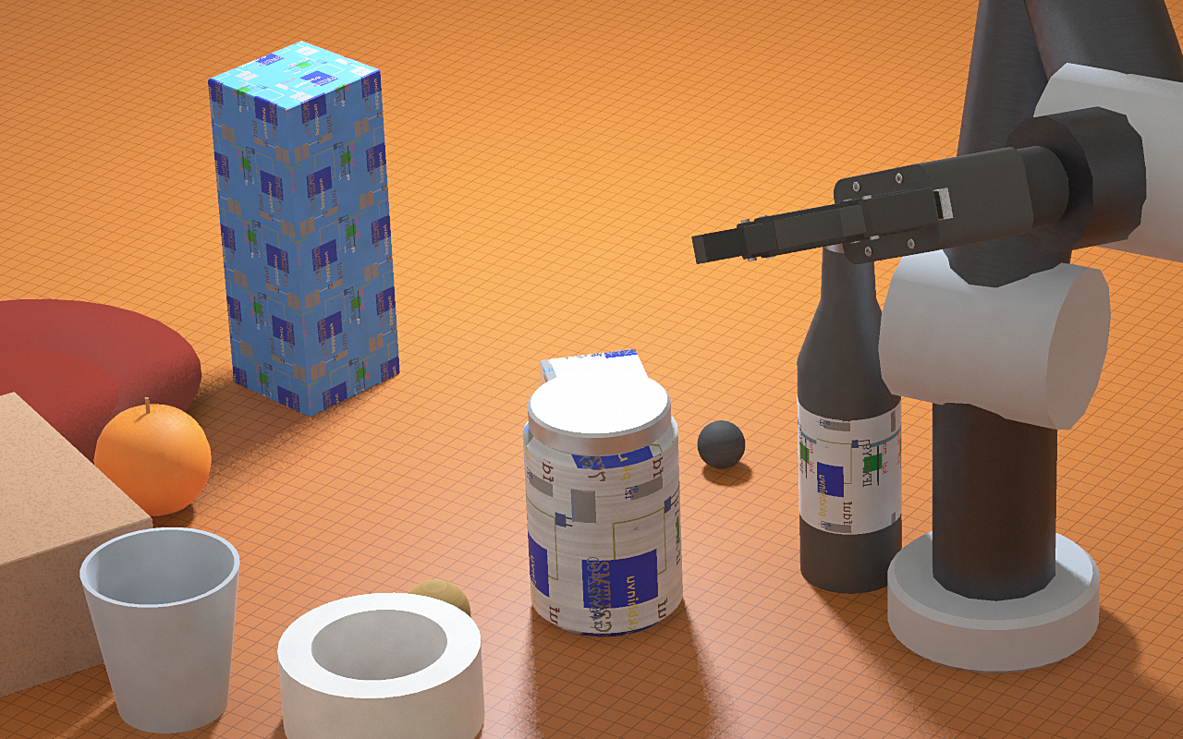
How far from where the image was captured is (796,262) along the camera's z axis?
285.5 centimetres

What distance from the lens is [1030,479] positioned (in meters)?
2.350

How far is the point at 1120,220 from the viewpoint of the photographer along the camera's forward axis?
2.125m

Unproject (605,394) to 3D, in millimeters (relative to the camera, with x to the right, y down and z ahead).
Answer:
(8, 15, 2407)

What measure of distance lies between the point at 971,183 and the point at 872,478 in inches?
15.94

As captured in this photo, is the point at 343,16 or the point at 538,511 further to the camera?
the point at 343,16

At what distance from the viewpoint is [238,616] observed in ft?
8.085

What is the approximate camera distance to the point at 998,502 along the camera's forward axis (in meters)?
2.350

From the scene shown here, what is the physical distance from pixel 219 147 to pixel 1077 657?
0.646 meters

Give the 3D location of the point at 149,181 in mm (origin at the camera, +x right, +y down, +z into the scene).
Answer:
(-316, -134, 3011)

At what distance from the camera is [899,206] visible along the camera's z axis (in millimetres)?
2004

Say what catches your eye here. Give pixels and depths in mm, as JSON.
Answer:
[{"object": "bottle", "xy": [847, 437], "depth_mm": 2414}]

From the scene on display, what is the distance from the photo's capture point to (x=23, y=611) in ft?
7.803

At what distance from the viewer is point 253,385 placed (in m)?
2.713

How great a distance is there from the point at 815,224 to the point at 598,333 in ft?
2.571

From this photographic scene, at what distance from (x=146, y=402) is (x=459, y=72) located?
0.683m

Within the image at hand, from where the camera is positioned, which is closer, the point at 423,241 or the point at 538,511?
the point at 538,511

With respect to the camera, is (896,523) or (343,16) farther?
(343,16)
